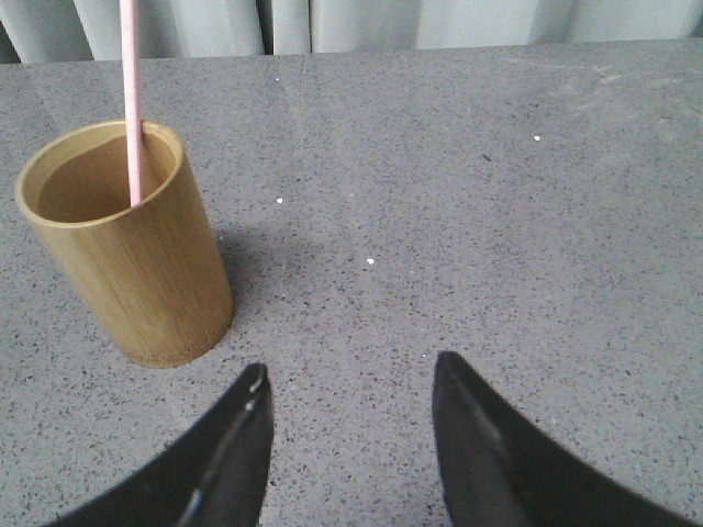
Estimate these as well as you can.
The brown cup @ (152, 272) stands 5.1 inches high.
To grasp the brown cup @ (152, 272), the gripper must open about 3.0 inches.
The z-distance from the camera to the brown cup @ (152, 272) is 10.7 inches.
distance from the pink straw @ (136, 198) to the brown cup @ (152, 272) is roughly 2.0 inches
